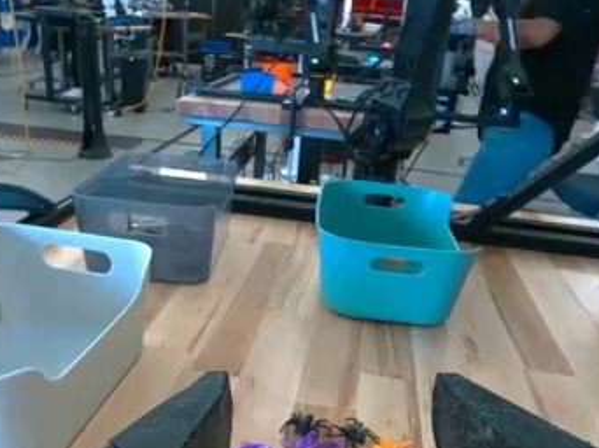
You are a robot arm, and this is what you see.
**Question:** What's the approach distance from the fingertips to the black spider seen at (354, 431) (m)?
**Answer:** roughly 0.226 m

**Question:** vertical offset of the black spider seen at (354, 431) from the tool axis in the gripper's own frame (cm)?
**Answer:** down by 15.0 cm

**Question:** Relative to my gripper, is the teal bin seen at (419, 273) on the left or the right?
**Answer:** right

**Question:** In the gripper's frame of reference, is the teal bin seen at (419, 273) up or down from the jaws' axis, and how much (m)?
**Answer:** down by 0.087 m

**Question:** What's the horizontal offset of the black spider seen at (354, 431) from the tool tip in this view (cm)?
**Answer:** right by 3.4 cm

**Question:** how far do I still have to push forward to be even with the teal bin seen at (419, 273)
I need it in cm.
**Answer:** roughly 37.3 cm

